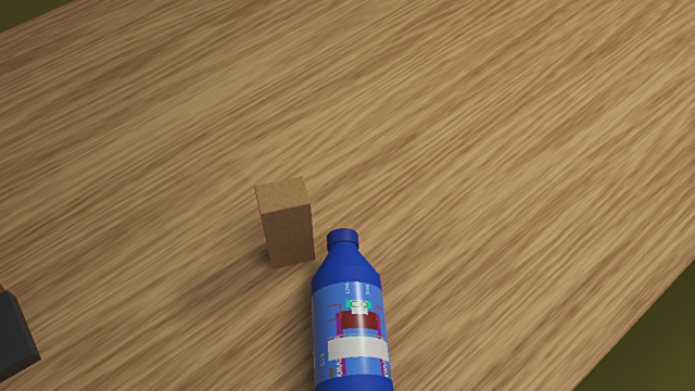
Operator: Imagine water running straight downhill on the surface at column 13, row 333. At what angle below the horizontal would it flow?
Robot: Roughly 0 degrees.
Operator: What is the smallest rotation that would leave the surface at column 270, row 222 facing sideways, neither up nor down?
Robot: Roughly 0 degrees.
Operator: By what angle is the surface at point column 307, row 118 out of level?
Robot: Roughly 0 degrees.
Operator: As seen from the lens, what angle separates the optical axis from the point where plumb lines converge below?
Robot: Roughly 34 degrees.
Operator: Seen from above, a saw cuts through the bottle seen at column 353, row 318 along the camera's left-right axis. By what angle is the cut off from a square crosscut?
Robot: Roughly 5 degrees.
